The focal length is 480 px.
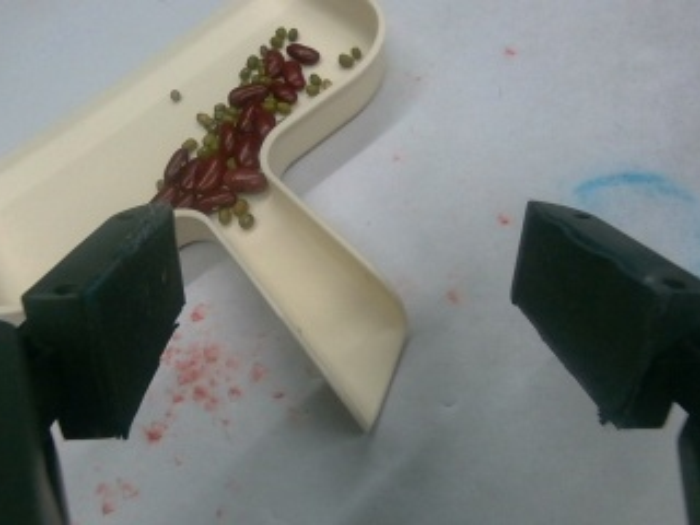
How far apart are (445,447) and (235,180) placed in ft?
0.353

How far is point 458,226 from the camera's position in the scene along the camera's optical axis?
5.79 inches

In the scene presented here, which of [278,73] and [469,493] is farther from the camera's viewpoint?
[278,73]

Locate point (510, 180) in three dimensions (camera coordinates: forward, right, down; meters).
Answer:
(0.152, 0.050, -0.026)

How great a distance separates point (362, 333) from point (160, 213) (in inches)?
2.61

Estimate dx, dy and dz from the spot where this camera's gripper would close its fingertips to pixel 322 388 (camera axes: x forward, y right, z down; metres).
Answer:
(0.023, -0.006, 0.039)

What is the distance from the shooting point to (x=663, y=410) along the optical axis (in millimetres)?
76

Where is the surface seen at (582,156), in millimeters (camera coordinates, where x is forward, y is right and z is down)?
(151, 72, -33)

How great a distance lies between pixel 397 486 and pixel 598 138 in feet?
0.397

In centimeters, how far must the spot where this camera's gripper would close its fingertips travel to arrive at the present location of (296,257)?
4.7

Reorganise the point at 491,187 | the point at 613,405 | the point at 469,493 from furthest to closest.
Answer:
the point at 491,187 > the point at 469,493 > the point at 613,405

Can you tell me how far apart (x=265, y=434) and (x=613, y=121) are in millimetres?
143

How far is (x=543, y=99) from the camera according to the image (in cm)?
16.4

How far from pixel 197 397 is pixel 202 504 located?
28 millimetres

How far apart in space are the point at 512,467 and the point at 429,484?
0.79 inches

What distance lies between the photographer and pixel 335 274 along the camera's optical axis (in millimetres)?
146

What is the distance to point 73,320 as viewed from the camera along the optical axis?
0.221ft

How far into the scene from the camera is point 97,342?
6.9cm

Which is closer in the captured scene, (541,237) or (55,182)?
(541,237)

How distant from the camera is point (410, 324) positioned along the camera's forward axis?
0.135 meters

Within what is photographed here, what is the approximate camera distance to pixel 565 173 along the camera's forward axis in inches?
5.88

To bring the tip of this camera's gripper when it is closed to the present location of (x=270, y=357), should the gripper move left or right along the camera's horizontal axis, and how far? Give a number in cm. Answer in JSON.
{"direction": "left", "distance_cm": 2.2}

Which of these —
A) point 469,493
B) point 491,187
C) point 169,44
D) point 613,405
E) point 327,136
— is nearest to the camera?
point 613,405

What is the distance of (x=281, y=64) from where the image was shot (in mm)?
188

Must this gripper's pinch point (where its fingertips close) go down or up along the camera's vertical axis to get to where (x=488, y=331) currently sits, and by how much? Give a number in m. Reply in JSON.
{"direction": "down", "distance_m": 0.023}

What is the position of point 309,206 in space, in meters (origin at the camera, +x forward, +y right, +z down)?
(0.160, -0.014, -0.019)
